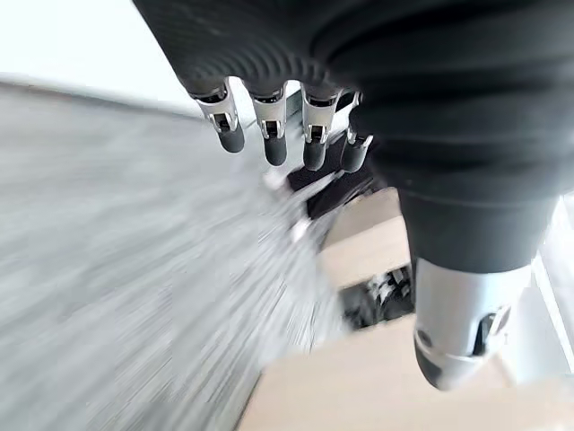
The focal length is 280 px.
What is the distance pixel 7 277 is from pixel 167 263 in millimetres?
421

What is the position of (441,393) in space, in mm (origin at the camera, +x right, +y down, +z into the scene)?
(329, 359, 618)

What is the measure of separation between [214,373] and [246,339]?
22.2cm

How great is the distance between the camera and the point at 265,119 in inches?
6.19

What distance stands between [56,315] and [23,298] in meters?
0.073

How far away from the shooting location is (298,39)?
0.196ft

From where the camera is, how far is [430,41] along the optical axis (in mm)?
44

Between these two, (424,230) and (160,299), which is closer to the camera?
(424,230)

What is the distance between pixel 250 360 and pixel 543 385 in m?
0.910

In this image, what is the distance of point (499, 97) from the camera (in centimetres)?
4.4

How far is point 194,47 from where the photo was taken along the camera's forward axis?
7.5 centimetres

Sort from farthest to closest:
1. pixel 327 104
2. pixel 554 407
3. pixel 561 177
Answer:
pixel 554 407 > pixel 327 104 > pixel 561 177

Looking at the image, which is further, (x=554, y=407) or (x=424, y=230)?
(x=554, y=407)

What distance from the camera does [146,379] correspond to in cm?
74.5

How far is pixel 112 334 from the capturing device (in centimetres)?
72.0

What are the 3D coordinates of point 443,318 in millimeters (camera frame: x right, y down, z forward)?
(42, 24, 78)

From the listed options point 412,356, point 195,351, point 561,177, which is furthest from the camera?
point 195,351

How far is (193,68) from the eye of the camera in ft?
0.283

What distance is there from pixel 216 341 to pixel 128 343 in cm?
32.8

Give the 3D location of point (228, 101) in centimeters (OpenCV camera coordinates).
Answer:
(-3.1, -6.2, 13.4)

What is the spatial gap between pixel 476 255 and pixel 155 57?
1.244m

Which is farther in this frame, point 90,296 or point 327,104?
point 90,296

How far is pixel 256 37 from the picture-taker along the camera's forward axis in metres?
0.065
